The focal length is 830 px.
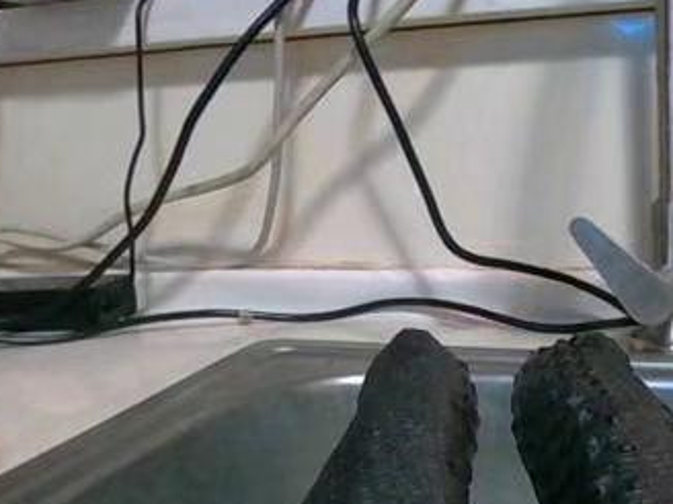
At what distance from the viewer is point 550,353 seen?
9.3cm

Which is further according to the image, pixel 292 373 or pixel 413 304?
pixel 413 304

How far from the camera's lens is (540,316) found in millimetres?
521

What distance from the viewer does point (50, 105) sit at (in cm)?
67.6

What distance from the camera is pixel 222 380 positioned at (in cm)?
48.2

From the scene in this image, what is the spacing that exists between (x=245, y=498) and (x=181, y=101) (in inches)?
11.93

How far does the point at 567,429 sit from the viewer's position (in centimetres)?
7.8

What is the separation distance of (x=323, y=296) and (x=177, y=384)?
0.148 metres

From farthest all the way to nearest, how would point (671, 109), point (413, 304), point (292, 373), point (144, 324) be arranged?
point (144, 324) > point (413, 304) > point (292, 373) > point (671, 109)

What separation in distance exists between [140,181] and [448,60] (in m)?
0.252

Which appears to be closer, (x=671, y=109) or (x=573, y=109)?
(x=671, y=109)

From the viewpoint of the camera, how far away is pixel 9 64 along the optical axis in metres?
0.683

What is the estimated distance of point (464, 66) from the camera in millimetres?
534

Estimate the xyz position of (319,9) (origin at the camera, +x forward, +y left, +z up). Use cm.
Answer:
(53.7, 0.9, 15.5)

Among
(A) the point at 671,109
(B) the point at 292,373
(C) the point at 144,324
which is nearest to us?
(A) the point at 671,109

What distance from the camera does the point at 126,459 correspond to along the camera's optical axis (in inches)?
15.45

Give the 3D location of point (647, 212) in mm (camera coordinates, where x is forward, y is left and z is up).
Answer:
(500, -196, 26)

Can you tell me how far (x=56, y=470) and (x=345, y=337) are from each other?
0.702 feet

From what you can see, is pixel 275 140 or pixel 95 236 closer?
pixel 275 140

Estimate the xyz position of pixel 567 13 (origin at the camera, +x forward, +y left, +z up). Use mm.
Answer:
(488, -140, 145)

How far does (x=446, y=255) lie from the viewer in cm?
56.5

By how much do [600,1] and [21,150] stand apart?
0.464 metres

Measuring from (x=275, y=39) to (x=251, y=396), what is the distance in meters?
0.223
